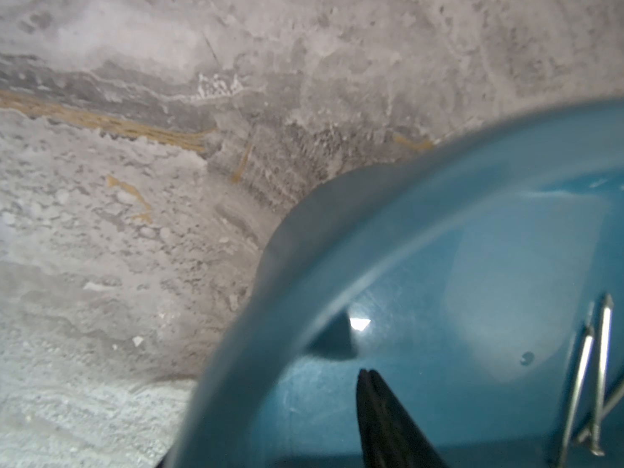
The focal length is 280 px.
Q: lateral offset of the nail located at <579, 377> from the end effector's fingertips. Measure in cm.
Right by 11.6 centimetres

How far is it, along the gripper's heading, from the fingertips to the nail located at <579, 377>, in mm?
Approx. 14 millimetres

